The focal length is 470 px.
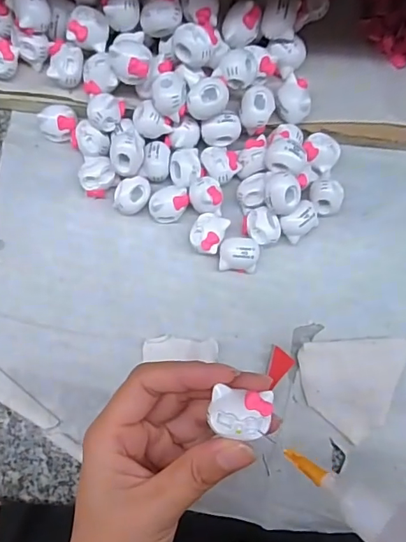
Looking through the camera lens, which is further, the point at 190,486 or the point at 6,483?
the point at 6,483

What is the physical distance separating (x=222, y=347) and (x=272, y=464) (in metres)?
0.08

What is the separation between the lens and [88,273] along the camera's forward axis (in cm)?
30.8

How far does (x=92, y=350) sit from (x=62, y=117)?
0.499ft

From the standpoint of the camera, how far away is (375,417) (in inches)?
11.90

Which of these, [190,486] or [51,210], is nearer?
[190,486]

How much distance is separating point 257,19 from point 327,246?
14.4cm

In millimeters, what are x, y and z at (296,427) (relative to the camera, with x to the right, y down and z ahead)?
(61, 104, 302)

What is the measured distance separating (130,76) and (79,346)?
16.7 centimetres

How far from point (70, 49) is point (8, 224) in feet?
0.38

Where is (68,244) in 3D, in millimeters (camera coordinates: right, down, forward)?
(-91, -16, 312)

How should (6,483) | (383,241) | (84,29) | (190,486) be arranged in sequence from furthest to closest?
(383,241)
(84,29)
(6,483)
(190,486)

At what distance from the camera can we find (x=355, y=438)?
0.30m

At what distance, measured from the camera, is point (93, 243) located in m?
0.31

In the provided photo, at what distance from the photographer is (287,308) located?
31.8 cm

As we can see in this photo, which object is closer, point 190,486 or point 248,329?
point 190,486

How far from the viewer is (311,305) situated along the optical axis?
0.32 metres

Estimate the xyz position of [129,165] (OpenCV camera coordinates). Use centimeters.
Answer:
(-4.7, -6.3, 30.4)

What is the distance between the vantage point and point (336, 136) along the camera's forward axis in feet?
1.12

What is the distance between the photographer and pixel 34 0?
297mm

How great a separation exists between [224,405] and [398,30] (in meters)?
0.30

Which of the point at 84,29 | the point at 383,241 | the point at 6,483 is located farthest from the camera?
the point at 383,241

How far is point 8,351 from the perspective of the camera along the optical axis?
287 mm
